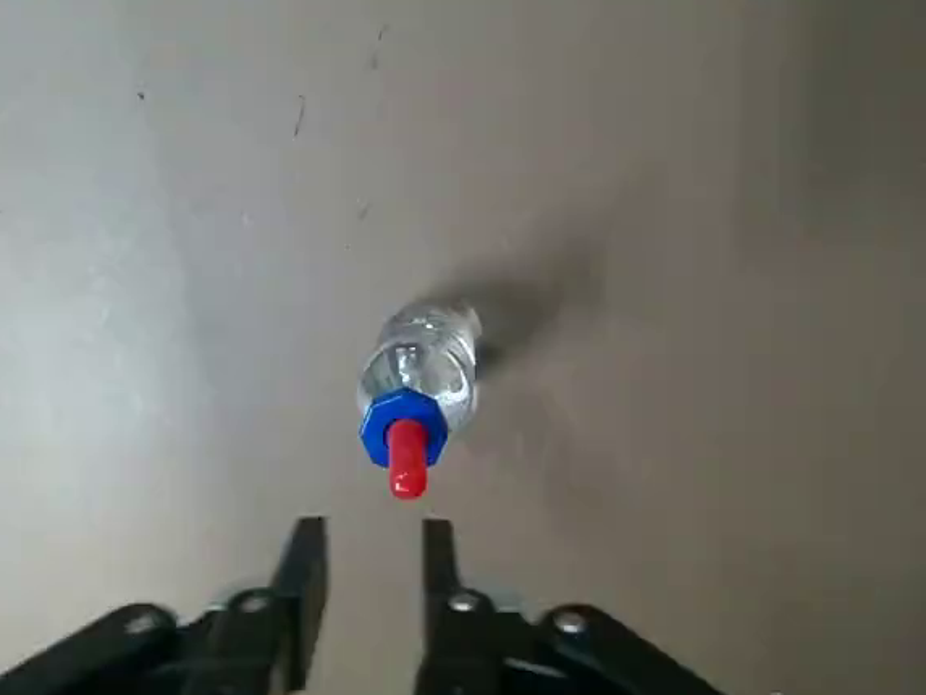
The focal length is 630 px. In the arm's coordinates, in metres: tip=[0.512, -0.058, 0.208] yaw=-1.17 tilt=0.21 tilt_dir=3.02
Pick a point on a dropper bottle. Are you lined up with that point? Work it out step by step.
Dropper bottle: pixel (420, 374)
Going straight down, the gripper lands at: (423, 367)
Gap right in the image ≈ -0.002 m
Gap up in the image ≈ -0.004 m
Image right, in the arm's axes = (cos(yaw), sin(yaw)) = (cos(-1.17), sin(-1.17)) = (0.390, -0.921)
Image up, in the arm's axes = (-sin(yaw), cos(yaw)) = (0.921, 0.390)
Move = gap right × image right + gap up × image up = -0.002 × (0.390, -0.921) + (-0.004) × (0.921, 0.390) = (-0.004, 0.000) m
Goal = tip + move = (0.512, -0.058) + (-0.004, 0.000) = (0.508, -0.058) m
Distance to move = √((-0.004)² + 0.000²) = 0.004 m
Lined up (within 0.02 m)? 0.004 < 0.02, so yes
